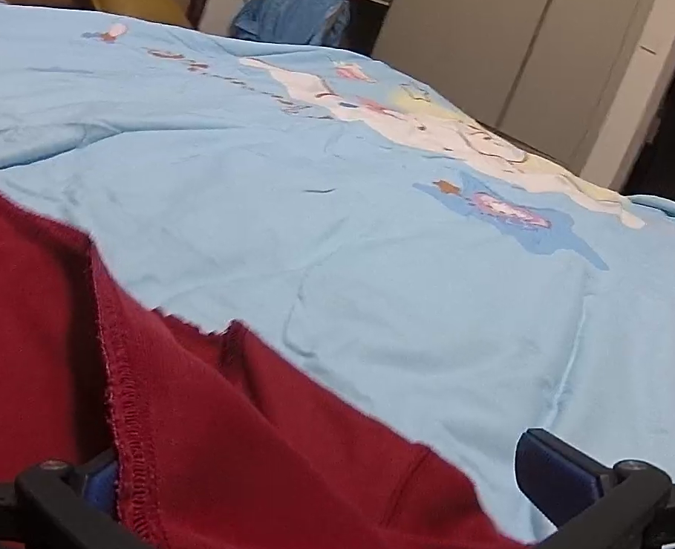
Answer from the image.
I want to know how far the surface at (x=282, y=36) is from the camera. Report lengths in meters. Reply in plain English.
In this image, the depth of the surface at (x=282, y=36) is roughly 2.569 m.
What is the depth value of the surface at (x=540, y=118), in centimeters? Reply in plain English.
The camera sees the surface at (x=540, y=118) at a depth of 260.1 cm.
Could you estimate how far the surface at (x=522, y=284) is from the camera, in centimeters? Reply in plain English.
The camera is separated from the surface at (x=522, y=284) by 49.1 cm.
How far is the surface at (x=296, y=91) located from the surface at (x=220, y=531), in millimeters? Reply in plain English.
The distance from the surface at (x=296, y=91) to the surface at (x=220, y=531) is 1099 mm.
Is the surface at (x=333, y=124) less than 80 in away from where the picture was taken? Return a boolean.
True
